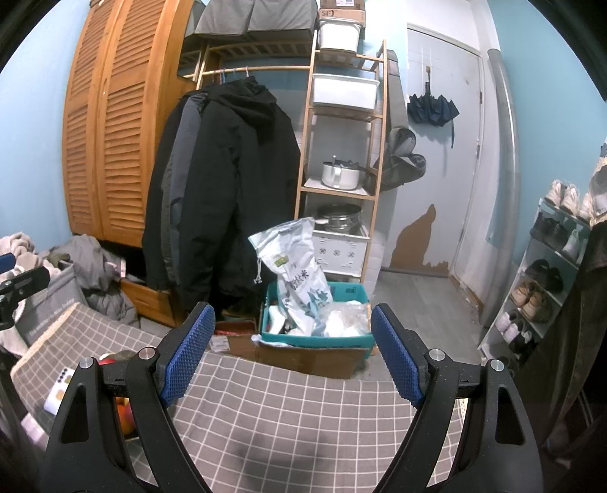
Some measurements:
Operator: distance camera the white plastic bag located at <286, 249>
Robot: 703 millimeters
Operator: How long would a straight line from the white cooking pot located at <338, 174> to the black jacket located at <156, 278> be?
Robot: 768 millimeters
